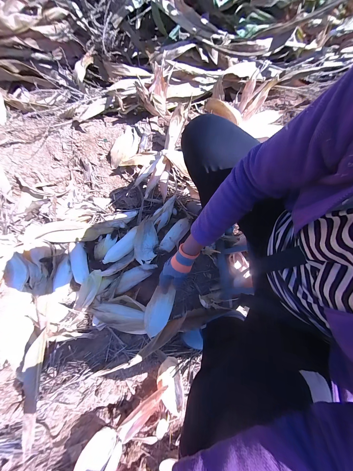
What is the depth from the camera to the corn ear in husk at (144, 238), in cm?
73.3
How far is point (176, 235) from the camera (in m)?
0.715
